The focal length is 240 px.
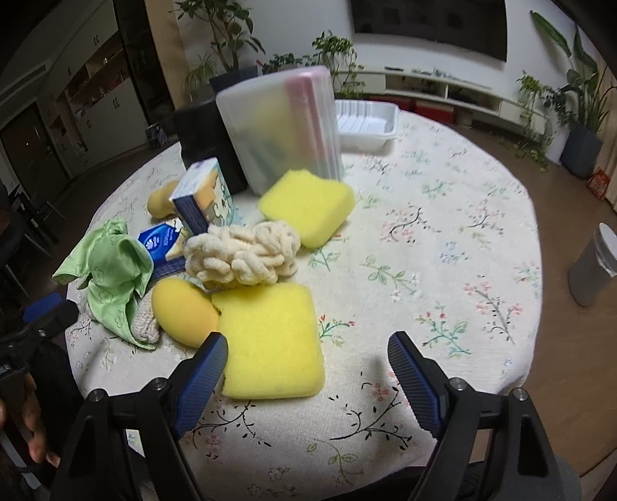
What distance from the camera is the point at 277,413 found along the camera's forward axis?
11.2 cm

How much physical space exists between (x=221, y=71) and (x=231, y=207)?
223.9 centimetres

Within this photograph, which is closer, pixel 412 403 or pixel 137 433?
pixel 412 403

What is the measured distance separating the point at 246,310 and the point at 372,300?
3.22 inches

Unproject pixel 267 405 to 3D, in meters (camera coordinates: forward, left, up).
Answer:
(0.116, 0.024, -0.087)

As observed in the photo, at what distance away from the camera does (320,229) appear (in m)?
0.181

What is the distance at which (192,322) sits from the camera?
0.131 m

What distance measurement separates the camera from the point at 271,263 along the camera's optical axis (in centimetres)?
13.5

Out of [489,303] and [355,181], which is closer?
[489,303]

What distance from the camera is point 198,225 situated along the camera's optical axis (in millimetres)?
158

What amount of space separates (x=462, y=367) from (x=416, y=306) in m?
0.052

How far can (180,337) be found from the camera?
0.132m

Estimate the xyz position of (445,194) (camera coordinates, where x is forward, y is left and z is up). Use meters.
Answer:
(0.225, -0.145, 0.062)

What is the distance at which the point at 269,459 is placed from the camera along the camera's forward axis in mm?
93

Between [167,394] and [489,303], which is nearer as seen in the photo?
[167,394]

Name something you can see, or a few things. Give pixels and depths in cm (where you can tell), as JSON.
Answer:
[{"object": "grey bin", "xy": [595, 265]}, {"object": "white tray", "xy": [366, 123], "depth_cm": 38.6}, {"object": "frosted plastic box", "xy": [282, 127], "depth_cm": 19.2}, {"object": "blue packet", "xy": [164, 241], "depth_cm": 18.8}, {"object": "blue-and-white carton", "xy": [205, 198], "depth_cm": 15.0}, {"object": "square yellow sponge", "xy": [271, 344], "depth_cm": 11.8}]

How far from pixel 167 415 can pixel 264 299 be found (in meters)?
0.089

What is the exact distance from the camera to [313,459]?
0.302ft
